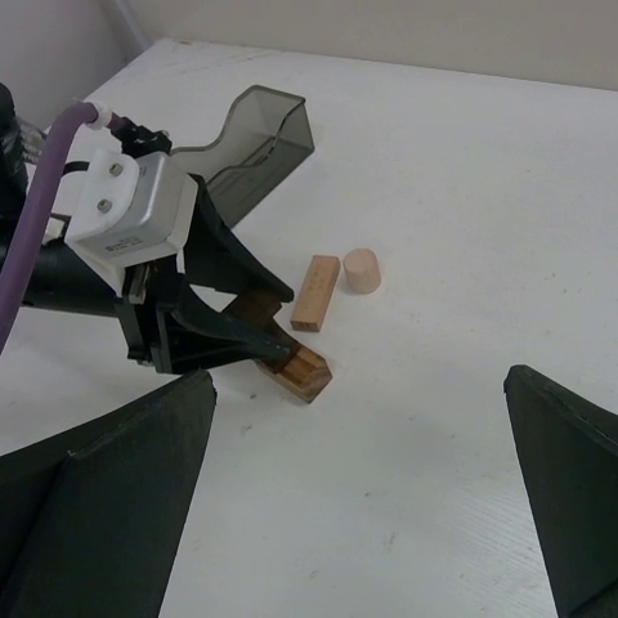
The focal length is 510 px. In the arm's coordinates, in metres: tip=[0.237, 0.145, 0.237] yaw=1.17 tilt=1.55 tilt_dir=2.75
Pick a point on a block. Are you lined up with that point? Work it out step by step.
Block: at (325, 269)
Where the gripper would land if lowered straight down: (422, 560)
Error right in the image ≈ -0.072 m
Error up in the image ≈ 0.239 m
Image right, in the arm's axes = (cos(yaw), sin(yaw)) = (cos(1.17), sin(1.17)) = (0.390, 0.921)
Image up, in the arm's axes = (-sin(yaw), cos(yaw)) = (-0.921, 0.390)
Move = error right × image right + error up × image up = -0.072 × (0.390, 0.921) + 0.239 × (-0.921, 0.390) = (-0.248, 0.027) m
Target = tip + move = (0.237, 0.145) + (-0.248, 0.027) = (-0.011, 0.172) m
Length of the move = √((-0.248)² + 0.027²) = 0.249 m
Lined up (within 0.02 m)? 0.249 ≥ 0.02, so no
